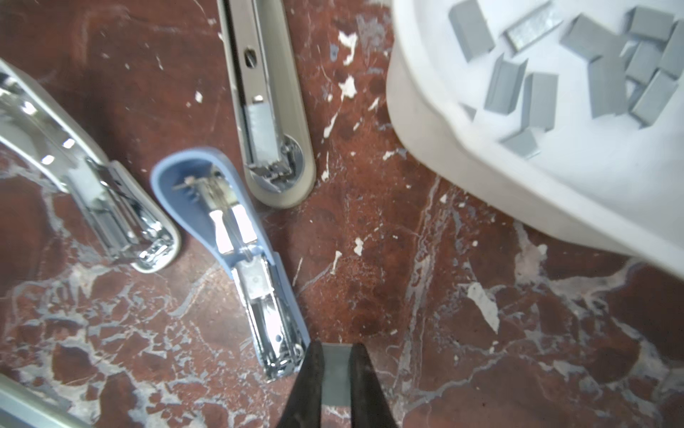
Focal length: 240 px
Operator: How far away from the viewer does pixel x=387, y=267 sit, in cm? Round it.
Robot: 13
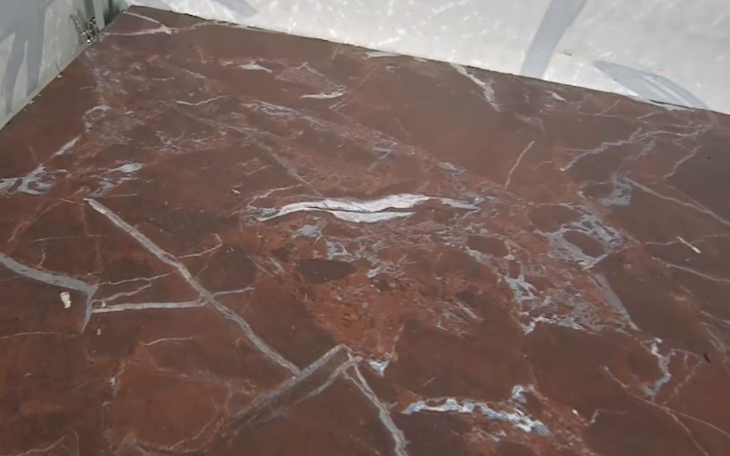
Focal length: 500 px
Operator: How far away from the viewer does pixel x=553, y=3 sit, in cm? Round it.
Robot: 44
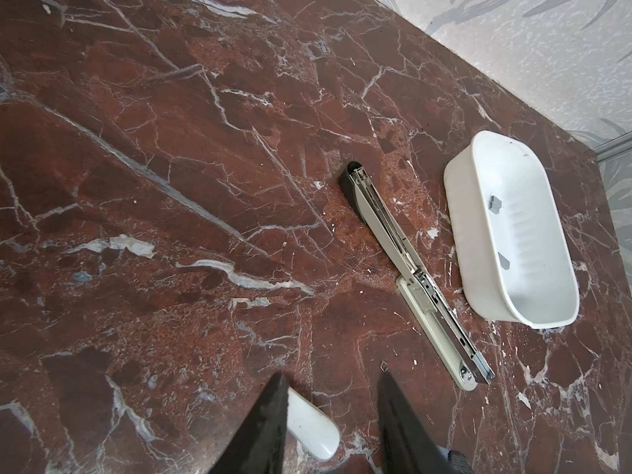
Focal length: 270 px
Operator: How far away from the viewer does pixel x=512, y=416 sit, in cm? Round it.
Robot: 33
